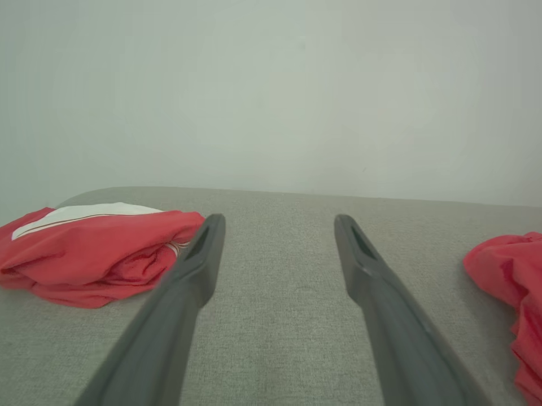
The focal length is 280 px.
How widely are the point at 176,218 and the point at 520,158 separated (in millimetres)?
830

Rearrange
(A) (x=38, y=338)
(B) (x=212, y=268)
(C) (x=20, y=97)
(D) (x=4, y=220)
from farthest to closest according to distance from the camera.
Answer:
(D) (x=4, y=220), (C) (x=20, y=97), (A) (x=38, y=338), (B) (x=212, y=268)

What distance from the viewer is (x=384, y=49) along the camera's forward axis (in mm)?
552

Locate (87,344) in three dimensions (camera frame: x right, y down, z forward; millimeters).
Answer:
(-146, 113, 216)

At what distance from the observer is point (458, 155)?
0.663 metres

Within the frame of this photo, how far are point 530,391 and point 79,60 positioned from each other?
79.0cm

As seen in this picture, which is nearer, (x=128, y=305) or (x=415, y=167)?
(x=128, y=305)

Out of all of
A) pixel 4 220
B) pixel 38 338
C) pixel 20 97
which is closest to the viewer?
pixel 38 338

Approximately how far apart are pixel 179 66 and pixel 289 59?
0.223 metres

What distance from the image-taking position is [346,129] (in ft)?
2.032

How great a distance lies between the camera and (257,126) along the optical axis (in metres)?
0.605

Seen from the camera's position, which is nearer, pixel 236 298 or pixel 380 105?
pixel 236 298

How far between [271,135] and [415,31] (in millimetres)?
358

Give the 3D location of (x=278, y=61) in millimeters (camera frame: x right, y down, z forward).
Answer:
(14, -288, 551)

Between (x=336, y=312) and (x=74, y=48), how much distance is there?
26.00 inches

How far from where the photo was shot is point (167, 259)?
26.8cm

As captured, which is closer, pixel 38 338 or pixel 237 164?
pixel 38 338

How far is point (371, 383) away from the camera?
0.669ft

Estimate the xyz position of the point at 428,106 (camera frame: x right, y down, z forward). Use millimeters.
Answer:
(350, -216, 606)

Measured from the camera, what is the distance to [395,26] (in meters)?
0.534

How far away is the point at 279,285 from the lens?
0.275m

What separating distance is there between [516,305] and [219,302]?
0.855ft

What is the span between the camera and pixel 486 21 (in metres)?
0.537
